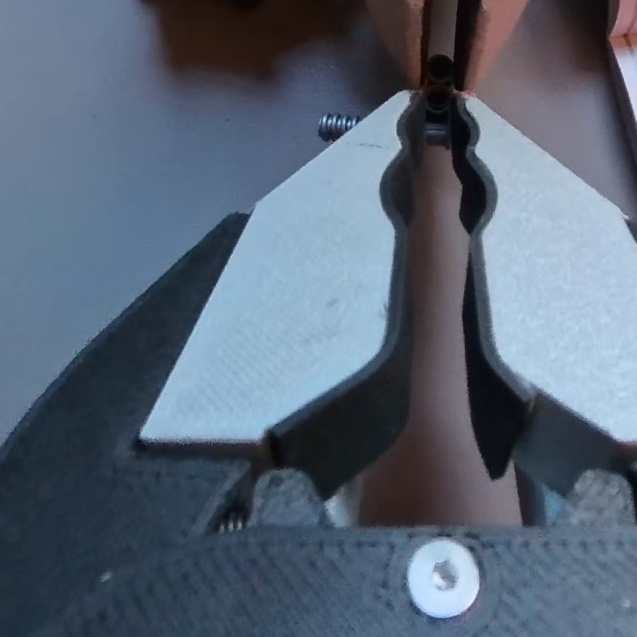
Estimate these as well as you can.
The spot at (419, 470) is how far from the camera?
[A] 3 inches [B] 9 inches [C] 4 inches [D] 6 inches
D
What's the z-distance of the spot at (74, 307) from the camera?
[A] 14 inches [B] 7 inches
B
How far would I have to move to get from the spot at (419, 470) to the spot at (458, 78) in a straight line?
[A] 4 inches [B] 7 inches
A
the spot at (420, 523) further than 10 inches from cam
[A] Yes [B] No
B
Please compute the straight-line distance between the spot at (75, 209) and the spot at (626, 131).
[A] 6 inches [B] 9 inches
A
